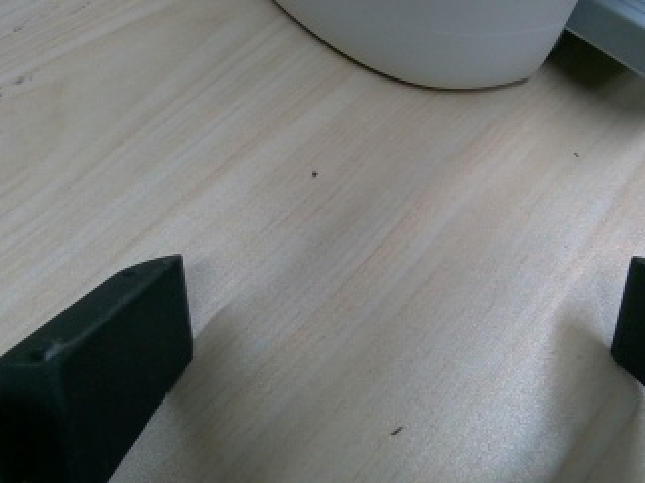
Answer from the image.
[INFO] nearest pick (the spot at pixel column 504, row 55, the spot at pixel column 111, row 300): the spot at pixel column 111, row 300
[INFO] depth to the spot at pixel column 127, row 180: 0.122 meters
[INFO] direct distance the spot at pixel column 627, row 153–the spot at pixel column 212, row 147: 0.115 meters
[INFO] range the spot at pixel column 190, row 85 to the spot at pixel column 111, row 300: 0.087 meters
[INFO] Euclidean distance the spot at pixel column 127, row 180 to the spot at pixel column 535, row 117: 0.115 meters
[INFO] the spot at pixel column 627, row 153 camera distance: 0.113 meters
